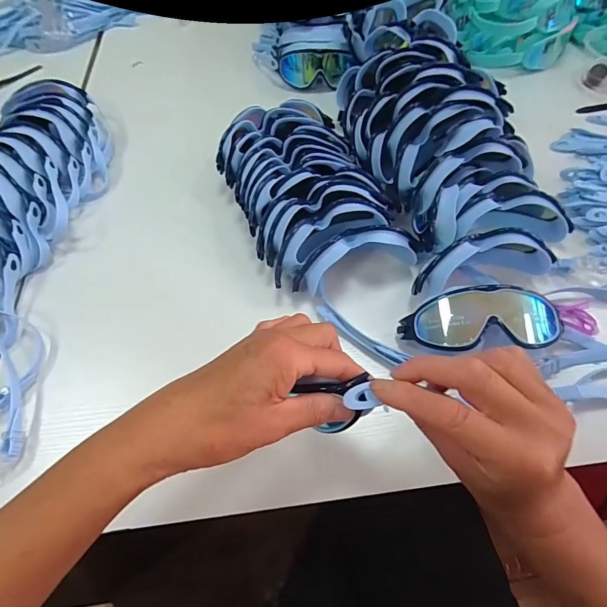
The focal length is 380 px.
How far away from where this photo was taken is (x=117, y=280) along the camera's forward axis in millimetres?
461

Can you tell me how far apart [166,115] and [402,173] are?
1.439ft

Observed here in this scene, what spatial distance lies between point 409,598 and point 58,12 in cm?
119.1

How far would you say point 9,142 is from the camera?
48.9cm

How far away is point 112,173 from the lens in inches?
21.94

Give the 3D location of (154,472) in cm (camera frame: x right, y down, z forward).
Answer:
(-7.9, 9.0, 20.4)

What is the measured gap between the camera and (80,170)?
524 mm

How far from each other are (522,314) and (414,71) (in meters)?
0.307

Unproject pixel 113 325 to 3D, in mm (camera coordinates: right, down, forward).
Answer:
(-217, 26, 438)

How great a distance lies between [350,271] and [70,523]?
0.341 meters

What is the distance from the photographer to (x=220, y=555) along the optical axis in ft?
2.924

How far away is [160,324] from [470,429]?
0.357 metres

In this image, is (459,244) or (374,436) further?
(459,244)

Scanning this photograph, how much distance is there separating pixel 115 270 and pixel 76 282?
4.5 cm

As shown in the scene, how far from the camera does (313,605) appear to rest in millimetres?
429

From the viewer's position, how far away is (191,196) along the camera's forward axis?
0.544 m

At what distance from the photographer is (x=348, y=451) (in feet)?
1.120

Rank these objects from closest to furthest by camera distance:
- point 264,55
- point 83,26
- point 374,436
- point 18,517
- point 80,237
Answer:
1. point 18,517
2. point 374,436
3. point 80,237
4. point 264,55
5. point 83,26

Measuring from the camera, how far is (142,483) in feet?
0.663

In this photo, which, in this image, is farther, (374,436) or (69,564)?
(374,436)

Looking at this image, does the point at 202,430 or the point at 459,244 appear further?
the point at 459,244

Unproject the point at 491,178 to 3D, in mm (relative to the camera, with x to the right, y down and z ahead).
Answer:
(217, -145, 444)

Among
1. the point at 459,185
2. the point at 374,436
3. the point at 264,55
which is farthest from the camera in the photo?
the point at 264,55
